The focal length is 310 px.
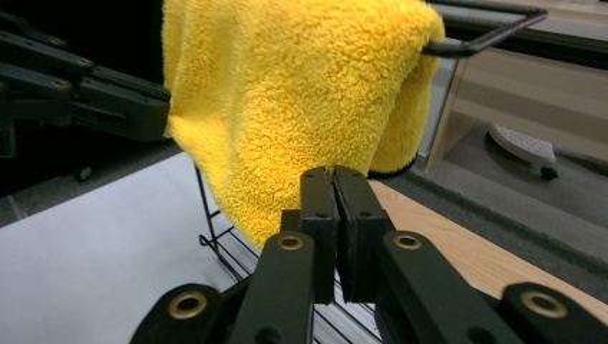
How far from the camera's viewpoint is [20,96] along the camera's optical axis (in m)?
0.13

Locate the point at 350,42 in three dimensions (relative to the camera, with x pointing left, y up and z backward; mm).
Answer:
(-18, 48, -116)

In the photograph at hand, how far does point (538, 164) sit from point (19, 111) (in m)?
1.82

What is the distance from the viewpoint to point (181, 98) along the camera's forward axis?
0.564 feet

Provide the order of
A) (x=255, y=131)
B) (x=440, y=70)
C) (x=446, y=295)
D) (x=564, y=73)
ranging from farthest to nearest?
(x=440, y=70) > (x=564, y=73) > (x=255, y=131) > (x=446, y=295)

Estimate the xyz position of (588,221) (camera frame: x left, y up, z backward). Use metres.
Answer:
(-1.158, -0.202, -1.257)

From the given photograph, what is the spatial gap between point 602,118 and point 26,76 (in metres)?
1.39

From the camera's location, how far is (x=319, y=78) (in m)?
0.12

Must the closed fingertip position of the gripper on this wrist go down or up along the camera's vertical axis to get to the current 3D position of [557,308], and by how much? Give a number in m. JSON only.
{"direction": "down", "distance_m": 0.017}

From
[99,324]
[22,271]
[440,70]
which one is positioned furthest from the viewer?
[440,70]

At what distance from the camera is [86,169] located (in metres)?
1.44

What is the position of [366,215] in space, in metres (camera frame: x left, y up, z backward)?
(-0.016, -0.011, -0.078)

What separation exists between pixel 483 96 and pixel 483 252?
41.05 inches

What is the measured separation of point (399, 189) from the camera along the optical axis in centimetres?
140.4

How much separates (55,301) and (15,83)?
10.42 inches

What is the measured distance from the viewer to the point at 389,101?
0.410 feet

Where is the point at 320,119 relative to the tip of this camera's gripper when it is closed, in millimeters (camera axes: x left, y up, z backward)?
(3, 26, -2)

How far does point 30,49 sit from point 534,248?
144.7 cm

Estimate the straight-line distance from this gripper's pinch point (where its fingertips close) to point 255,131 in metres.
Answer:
0.05

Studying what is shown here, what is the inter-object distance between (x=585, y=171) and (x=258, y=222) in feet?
6.45

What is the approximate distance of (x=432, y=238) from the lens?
0.40 m

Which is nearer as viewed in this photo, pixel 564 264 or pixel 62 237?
pixel 62 237

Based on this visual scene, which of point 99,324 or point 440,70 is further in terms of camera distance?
point 440,70

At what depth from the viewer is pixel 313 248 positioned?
0.07 m

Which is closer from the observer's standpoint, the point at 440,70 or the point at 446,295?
the point at 446,295

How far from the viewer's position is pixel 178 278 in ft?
1.08

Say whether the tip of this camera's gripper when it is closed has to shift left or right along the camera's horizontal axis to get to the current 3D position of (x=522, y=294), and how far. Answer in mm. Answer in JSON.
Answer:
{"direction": "right", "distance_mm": 30}
